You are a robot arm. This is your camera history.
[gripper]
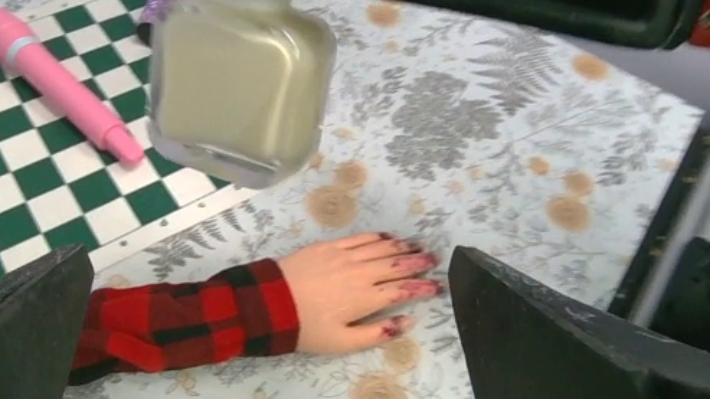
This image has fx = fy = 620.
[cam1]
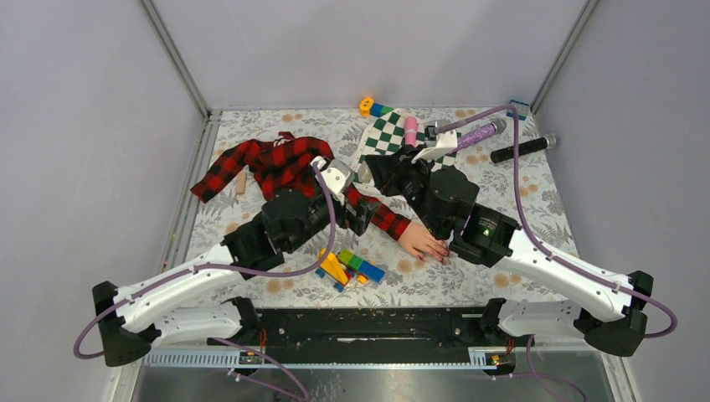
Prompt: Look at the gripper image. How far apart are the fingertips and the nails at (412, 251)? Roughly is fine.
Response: The separation between the fingertips and the nails at (412, 251) measures 39 centimetres.

